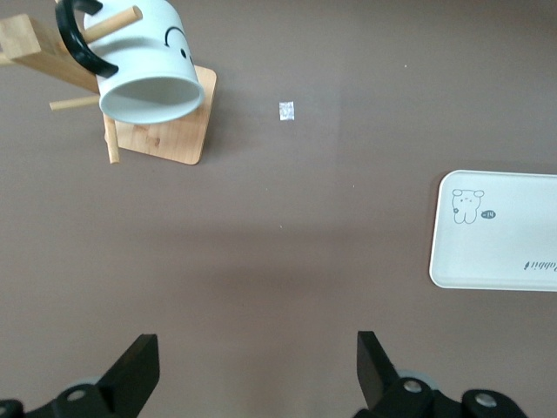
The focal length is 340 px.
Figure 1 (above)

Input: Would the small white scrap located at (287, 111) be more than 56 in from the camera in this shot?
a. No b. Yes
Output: a
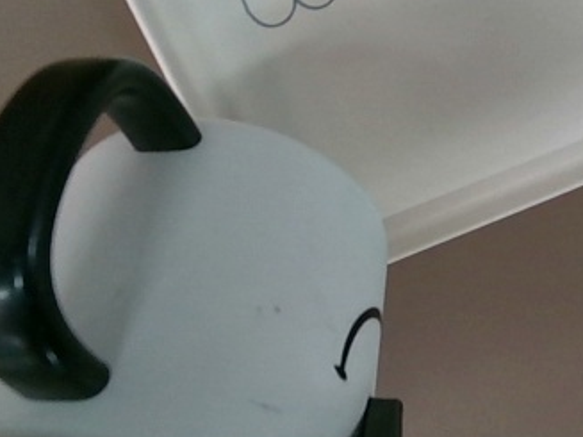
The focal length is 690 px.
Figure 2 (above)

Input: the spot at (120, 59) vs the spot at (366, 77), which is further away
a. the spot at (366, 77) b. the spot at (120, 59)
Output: a
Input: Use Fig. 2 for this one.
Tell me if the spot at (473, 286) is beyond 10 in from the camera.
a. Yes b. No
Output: a
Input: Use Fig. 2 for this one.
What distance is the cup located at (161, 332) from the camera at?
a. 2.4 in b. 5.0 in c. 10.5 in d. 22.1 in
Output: b
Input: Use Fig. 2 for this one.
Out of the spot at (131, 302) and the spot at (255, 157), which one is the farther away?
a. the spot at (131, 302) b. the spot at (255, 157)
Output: b
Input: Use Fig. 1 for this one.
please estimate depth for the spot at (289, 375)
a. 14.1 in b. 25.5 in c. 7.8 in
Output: b
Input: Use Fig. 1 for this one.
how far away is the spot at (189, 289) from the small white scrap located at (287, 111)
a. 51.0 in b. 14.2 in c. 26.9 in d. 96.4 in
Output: b
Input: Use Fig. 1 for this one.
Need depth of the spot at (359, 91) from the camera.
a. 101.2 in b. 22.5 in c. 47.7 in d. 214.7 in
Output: b
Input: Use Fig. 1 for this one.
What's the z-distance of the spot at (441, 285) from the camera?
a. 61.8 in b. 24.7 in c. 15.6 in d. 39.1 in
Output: b
